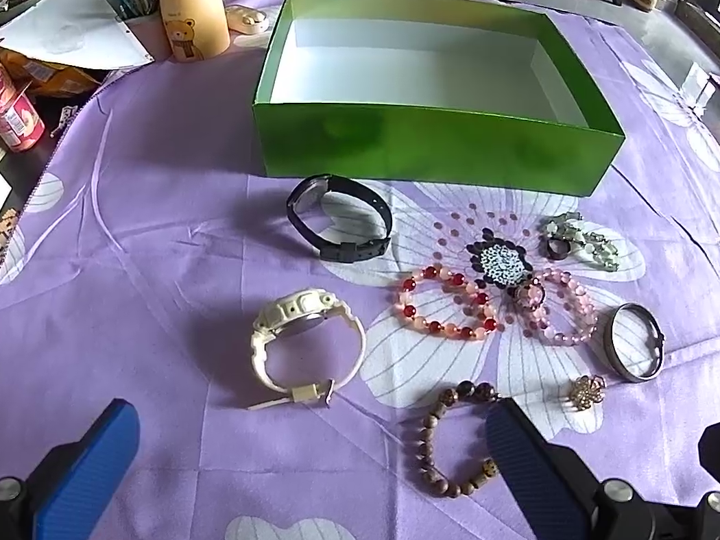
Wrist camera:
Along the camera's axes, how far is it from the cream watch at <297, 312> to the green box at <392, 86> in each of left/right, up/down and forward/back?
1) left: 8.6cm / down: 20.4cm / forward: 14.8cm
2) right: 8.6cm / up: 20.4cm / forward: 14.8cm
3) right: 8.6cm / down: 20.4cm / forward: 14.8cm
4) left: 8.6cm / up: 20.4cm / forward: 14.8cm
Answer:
2)
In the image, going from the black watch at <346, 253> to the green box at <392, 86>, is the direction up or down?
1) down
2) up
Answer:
2)
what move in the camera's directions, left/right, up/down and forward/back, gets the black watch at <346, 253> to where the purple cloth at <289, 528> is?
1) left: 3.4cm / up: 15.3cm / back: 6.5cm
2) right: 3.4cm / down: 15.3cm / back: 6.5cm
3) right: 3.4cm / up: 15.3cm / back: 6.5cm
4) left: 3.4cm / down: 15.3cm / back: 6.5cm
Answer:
4)
